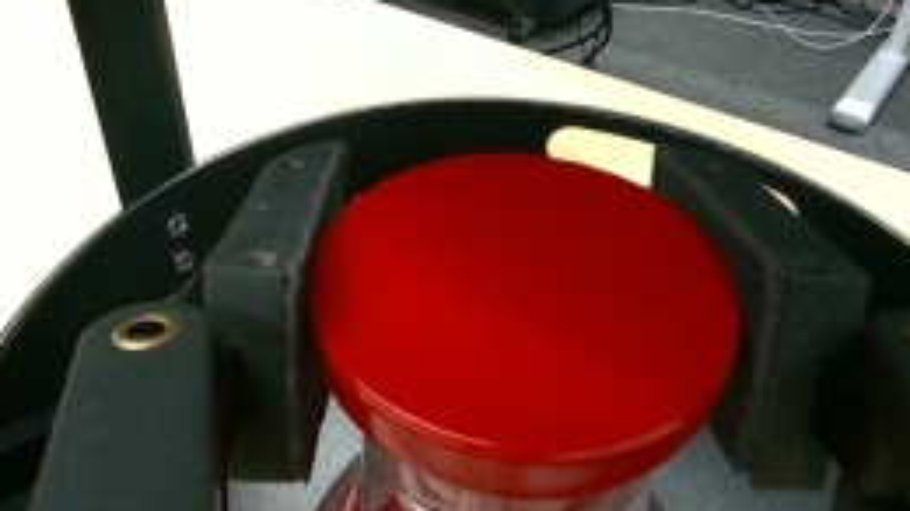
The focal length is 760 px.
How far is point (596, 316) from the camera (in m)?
0.073
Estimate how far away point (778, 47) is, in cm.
174.4
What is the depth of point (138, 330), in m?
0.069
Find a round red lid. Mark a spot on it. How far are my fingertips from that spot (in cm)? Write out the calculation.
Where the fingertips would meet: pixel (489, 197), depth ≈ 11.2 cm
Round red lid: pixel (526, 309), depth ≈ 7.4 cm
Forward = object depth − fingertip depth = 7.4 − 11.2 = -3.8 cm
Right of the fingertips ≈ 0.1 cm
Down from the fingertips ≈ 0.9 cm
Total distance = √(forward² + right² + down²) = √((-3.8)² + 0.1² + 0.9²) = 3.9 cm
